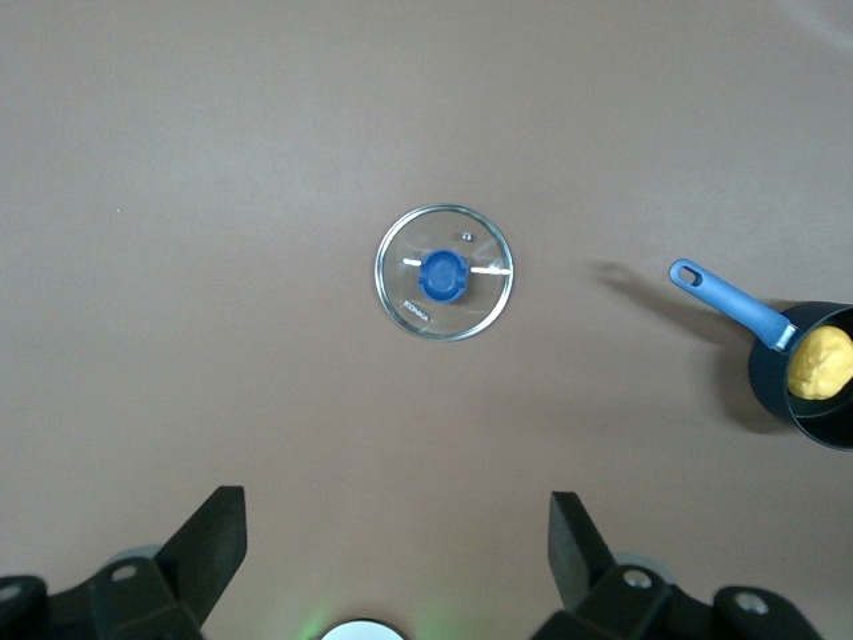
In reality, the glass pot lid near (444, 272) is 173 mm wide.
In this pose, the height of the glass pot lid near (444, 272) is 58 mm.
